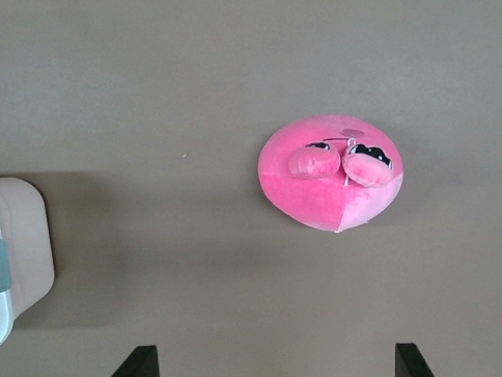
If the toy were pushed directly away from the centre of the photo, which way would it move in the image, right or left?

right

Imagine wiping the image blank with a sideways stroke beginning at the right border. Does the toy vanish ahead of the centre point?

yes

